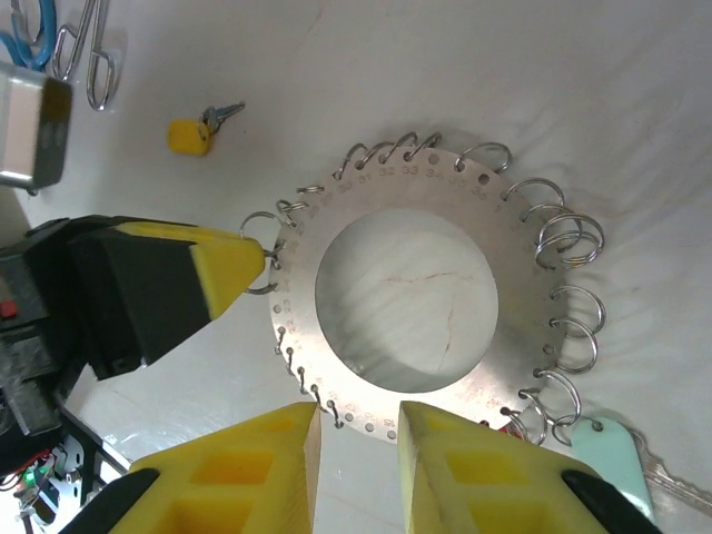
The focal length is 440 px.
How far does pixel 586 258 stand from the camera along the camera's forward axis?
17.3cm

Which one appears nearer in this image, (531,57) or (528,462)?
(528,462)

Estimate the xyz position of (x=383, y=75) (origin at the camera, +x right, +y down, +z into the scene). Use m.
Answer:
(0.015, -0.096, 0.217)

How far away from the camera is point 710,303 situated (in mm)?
153

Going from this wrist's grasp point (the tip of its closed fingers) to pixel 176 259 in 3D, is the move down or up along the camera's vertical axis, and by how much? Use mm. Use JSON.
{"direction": "up", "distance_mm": 37}

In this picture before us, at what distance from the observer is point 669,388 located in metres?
0.16

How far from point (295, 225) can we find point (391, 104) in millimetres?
77

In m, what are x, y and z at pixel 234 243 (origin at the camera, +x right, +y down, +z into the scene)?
(-0.055, -0.011, 0.200)

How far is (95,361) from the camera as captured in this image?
0.591 feet

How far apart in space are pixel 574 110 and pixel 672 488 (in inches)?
5.87

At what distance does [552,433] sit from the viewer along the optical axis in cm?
18.4

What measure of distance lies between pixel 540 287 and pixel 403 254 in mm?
66

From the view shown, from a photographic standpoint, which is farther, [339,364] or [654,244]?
[339,364]

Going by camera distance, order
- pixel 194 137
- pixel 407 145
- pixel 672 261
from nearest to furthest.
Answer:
1. pixel 672 261
2. pixel 407 145
3. pixel 194 137

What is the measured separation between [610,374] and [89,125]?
1.368 ft

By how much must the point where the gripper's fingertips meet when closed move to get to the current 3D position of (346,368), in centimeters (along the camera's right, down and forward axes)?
(-0.5, 1.9, 13.1)

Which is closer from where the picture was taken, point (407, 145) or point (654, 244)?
point (654, 244)

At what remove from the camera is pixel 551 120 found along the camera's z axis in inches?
6.97

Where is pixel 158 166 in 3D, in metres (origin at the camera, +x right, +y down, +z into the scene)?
(-0.144, -0.074, 0.322)

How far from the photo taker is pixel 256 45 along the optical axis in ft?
0.86

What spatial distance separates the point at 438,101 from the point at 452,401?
0.14m

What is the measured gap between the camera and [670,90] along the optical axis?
0.16 meters

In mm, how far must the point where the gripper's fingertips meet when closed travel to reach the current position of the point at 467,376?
114

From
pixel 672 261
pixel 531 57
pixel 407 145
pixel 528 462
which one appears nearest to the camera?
pixel 528 462

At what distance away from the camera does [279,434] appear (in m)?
0.07

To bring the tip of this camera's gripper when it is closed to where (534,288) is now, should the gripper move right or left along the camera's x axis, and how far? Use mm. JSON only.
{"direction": "right", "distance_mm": 74}

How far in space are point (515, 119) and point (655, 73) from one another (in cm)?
5.0
